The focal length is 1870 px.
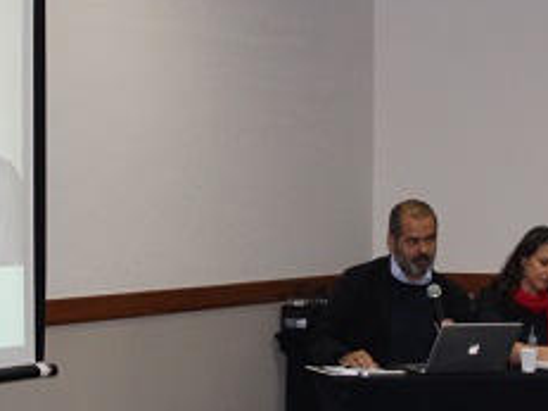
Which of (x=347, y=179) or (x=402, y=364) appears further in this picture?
(x=347, y=179)

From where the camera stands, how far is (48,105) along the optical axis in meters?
6.81

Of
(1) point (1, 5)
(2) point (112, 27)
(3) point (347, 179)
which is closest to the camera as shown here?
(1) point (1, 5)

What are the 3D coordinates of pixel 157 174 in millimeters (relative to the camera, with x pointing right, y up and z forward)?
(-462, 122, 7430)

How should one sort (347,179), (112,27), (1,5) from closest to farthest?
(1,5) < (112,27) < (347,179)

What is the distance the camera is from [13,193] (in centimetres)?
590

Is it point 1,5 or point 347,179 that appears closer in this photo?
point 1,5

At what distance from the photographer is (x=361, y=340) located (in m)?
6.81

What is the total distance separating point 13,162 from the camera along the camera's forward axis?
19.4ft

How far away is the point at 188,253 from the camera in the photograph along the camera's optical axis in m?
7.65

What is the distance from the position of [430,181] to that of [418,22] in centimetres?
77

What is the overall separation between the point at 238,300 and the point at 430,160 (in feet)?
5.03

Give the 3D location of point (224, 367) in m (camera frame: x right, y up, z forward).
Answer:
(-0.21, -0.68, 7.96)

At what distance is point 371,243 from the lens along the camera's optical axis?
9.12 metres

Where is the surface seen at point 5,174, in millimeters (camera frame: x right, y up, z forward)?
(-845, 97, 5878)

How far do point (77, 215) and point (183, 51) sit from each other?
99 centimetres

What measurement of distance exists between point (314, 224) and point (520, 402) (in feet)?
7.80

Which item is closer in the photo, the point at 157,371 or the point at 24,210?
the point at 24,210

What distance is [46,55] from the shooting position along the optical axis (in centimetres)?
646

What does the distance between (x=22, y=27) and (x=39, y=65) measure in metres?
0.13

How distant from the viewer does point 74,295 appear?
697 cm

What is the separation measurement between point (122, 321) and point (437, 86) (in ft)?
8.07

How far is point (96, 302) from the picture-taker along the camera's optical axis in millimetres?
7047
